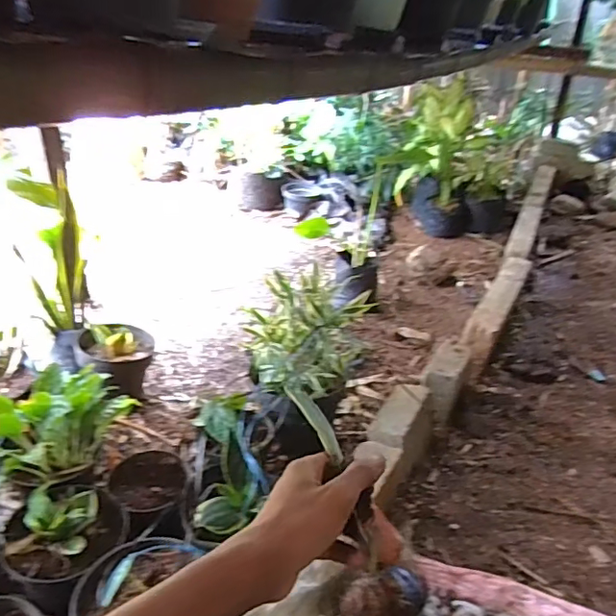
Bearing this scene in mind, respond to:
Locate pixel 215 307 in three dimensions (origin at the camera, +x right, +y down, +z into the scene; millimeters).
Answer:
(-301, 0, 1772)

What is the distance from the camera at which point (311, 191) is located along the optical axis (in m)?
2.59

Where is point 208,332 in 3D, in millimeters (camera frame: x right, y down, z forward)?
(-302, 75, 1634)

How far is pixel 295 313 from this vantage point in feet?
3.58

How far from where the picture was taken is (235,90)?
740mm

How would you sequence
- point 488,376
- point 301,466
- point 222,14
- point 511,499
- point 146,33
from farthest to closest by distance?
1. point 488,376
2. point 511,499
3. point 222,14
4. point 146,33
5. point 301,466

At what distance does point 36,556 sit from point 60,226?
740 mm

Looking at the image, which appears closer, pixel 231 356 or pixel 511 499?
pixel 511 499

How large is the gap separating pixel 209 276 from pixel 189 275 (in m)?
0.08

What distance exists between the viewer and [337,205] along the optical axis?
250.8cm

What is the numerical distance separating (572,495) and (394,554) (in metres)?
0.47

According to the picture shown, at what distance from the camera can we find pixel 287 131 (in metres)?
2.71

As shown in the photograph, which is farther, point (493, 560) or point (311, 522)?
point (493, 560)

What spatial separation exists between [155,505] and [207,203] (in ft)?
7.11

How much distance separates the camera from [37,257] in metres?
1.23

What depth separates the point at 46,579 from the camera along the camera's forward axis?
2.438 ft

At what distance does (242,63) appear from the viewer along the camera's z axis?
2.382 feet

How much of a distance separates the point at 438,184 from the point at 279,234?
784 mm

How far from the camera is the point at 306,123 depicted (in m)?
2.82

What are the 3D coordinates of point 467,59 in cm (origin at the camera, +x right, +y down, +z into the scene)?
(45.0, -69.8, 159.9)

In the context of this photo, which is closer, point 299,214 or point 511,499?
point 511,499

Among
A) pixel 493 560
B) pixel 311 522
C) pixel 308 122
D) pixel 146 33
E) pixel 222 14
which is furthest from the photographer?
pixel 308 122

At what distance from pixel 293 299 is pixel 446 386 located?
16.36 inches
